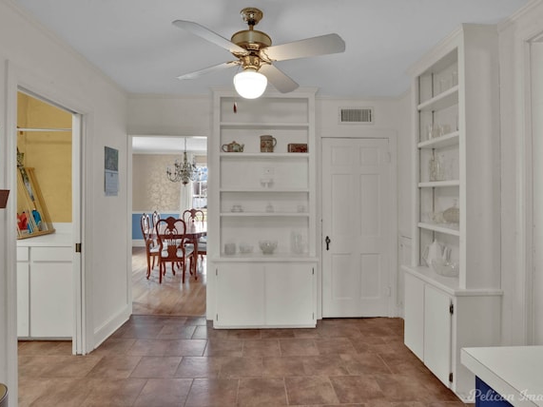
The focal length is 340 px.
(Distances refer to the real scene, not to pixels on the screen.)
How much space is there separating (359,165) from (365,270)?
47.7 inches

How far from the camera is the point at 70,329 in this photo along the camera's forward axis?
10.3ft

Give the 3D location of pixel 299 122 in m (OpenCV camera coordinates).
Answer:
(0.31, -0.93, 3.88)

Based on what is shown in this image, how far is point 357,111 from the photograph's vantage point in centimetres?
396

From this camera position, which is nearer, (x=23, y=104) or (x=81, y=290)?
(x=81, y=290)

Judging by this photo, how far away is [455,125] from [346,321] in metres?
2.31

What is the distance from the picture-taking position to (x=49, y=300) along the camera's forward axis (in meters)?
3.13

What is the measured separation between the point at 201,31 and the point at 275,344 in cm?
267

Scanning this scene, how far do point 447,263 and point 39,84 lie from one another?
10.5ft

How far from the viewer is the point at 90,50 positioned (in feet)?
8.96

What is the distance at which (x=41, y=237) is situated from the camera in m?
3.38

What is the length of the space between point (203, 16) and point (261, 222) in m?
2.22

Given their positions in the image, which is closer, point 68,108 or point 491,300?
point 491,300

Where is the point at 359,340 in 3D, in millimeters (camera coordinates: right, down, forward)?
(856, 1330, 3303)

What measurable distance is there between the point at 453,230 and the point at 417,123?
1.04 m

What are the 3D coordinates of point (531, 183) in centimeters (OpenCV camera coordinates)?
(161, -13, 212)

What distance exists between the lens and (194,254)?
5.58 meters

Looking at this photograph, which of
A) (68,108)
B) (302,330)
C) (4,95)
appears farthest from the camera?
(302,330)

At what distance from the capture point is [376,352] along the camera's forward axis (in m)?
3.05

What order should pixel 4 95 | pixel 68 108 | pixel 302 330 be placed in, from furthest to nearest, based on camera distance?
1. pixel 302 330
2. pixel 68 108
3. pixel 4 95

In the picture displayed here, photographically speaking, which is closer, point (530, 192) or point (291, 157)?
point (530, 192)

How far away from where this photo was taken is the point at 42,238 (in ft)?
11.0

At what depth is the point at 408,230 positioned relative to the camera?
3784 millimetres
